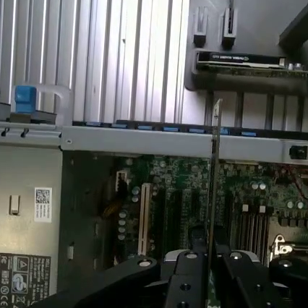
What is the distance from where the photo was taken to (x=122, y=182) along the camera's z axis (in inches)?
12.49

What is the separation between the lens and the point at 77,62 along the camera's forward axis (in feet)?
1.24

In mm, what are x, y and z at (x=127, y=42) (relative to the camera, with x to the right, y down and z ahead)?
(-33, -144, 370)

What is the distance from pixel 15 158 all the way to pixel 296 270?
0.653 feet

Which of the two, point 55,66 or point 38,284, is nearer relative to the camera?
point 38,284

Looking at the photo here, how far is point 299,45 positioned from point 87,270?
0.35m

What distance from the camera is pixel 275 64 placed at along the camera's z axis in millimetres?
275

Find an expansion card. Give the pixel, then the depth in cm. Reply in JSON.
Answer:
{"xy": [272, 64], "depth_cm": 27.5}

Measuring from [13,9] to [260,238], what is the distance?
43.0 cm

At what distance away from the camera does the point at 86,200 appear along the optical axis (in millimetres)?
274

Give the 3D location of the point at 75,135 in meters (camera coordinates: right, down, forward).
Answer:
(-0.056, -0.013, 0.210)

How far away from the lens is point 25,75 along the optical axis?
15.13 inches

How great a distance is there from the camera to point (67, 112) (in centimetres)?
24.3

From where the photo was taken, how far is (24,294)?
0.22m

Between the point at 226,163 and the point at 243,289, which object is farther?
the point at 226,163

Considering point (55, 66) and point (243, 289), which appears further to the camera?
point (55, 66)

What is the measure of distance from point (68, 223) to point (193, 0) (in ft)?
0.98

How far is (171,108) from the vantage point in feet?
1.20

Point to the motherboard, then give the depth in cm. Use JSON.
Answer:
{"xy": [272, 206], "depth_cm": 33.8}

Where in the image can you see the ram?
(214, 163)
